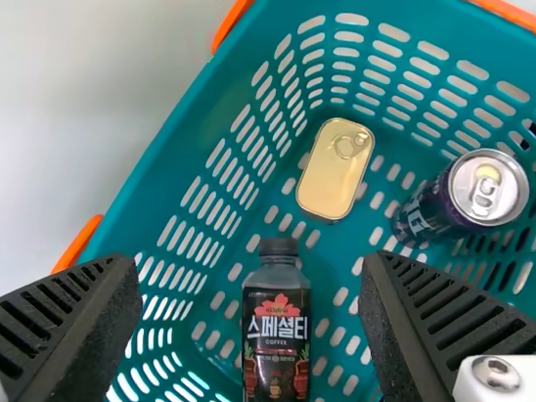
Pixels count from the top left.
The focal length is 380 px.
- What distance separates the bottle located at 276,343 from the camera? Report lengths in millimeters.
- 331 millimeters
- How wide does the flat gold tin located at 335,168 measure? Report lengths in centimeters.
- 5.5 centimeters
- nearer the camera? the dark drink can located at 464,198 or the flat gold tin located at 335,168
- The dark drink can
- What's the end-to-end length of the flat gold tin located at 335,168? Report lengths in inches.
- 4.0 inches
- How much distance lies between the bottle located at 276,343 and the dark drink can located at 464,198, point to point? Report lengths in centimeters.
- 19.0 centimeters
